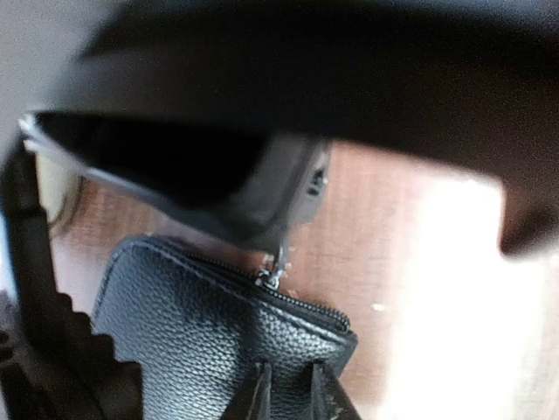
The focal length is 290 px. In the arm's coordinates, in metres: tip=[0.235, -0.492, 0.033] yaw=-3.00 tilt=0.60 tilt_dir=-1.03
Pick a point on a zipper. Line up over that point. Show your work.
Zipper: at (336, 315)
Where the gripper would land: (303, 352)
Offset right in the picture ≈ 0.014 m
Offset up in the picture ≈ 0.017 m
Picture right, in the arm's axes = (cos(yaw), sin(yaw)) = (cos(-3.00), sin(-3.00)) = (-0.990, -0.141)
Picture up, in the arm's axes = (-sin(yaw), cos(yaw)) = (0.141, -0.990)
Move = offset right · picture right + offset up · picture up = 0.014 · (-0.990, -0.141) + 0.017 · (0.141, -0.990) = (-0.011, -0.019) m
Goal = tip + move = (0.235, -0.492) + (-0.011, -0.019) = (0.224, -0.511) m
Distance to move = √((-0.011)² + (-0.019)²) = 0.022 m
Lined up before moving (within 0.02 m)? 0.022 ≥ 0.02, so no
